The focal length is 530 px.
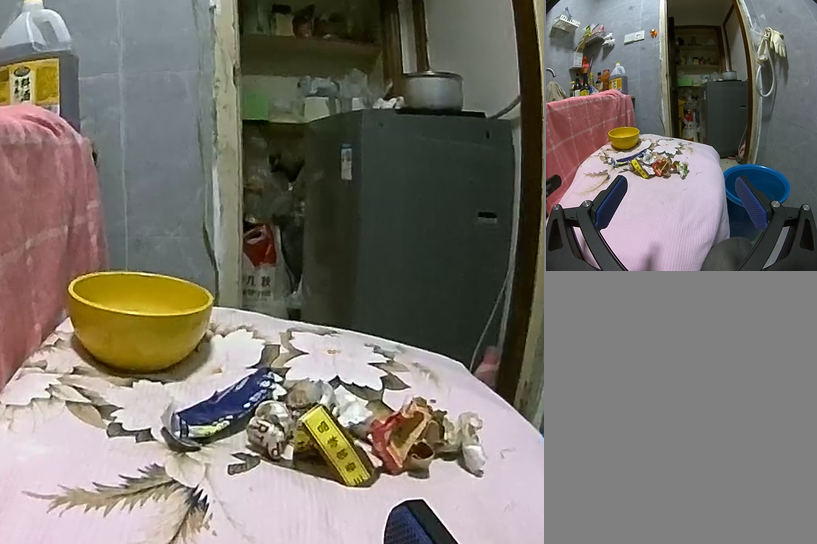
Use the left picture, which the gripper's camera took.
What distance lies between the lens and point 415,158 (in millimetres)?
1304

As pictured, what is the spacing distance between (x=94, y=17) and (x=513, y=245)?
119.8 cm

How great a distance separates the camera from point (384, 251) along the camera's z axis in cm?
133.1

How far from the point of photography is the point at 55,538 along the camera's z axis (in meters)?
0.228

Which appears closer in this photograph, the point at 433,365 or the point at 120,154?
the point at 433,365

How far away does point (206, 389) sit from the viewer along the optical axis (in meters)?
0.439

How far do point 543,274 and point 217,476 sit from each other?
0.985 m

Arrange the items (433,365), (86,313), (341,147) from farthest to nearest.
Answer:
(341,147) > (433,365) > (86,313)

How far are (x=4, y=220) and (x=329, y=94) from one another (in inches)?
77.95

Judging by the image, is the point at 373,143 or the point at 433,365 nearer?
the point at 433,365

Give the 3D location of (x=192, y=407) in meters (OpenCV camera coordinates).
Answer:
(-0.060, 0.104, 0.392)

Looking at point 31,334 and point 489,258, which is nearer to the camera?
point 31,334

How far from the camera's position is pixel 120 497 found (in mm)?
268

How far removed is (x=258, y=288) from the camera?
1830 mm

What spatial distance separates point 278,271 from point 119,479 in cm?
158.3

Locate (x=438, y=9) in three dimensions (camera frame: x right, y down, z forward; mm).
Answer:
(669, -1000, 1753)

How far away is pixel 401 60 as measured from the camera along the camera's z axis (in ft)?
6.698

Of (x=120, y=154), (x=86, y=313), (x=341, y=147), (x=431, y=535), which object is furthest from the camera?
(x=341, y=147)

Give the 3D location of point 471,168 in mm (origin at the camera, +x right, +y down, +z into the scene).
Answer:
(548, -291, 1343)

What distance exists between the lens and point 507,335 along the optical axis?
117.1 centimetres

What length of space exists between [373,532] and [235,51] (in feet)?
2.668

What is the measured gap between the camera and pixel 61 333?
0.498 meters

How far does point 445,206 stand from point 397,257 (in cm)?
19.6
